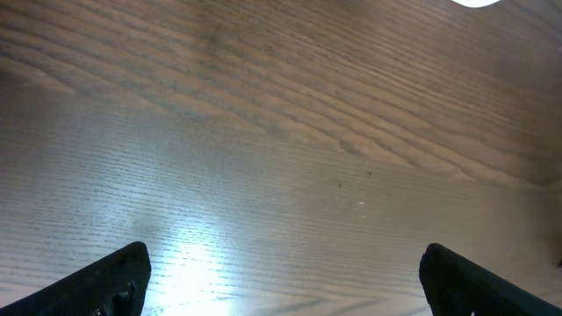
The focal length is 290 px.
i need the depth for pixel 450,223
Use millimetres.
372
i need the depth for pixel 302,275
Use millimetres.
328
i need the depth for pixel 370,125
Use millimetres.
308
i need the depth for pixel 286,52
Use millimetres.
266
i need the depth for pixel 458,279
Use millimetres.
75
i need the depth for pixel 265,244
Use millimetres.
306
